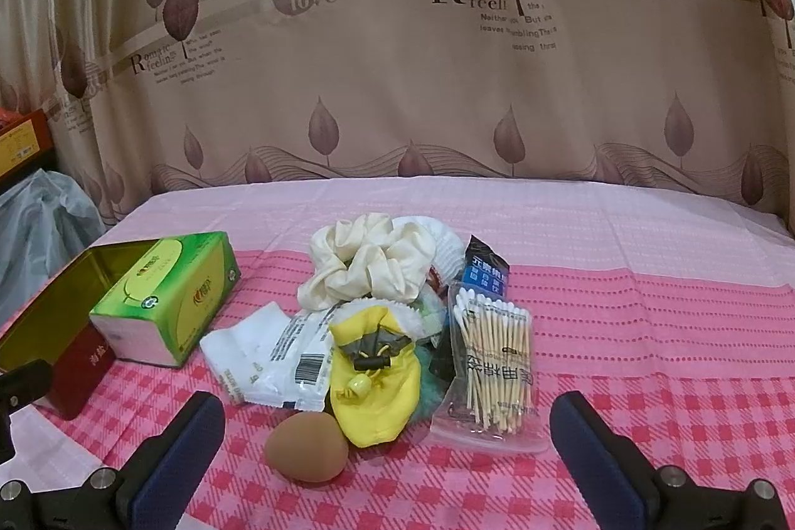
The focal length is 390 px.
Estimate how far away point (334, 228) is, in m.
0.301
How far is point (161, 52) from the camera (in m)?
0.515
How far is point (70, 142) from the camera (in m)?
0.587
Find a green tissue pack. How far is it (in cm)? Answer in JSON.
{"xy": [157, 310], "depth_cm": 26.6}
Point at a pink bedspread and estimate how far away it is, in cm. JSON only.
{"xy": [684, 313], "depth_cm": 26.5}
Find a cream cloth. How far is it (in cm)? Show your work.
Pixel: (391, 259)
Edge pixels: (313, 264), (434, 254)
Size in the image = sqrt((434 - 313)**2 + (264 - 254)**2) = 121 px
Real size ~ 9.1 cm
Distance from the camera = focal length * real size / size in the image = 390 * 9.1 / 121 = 29.3 cm
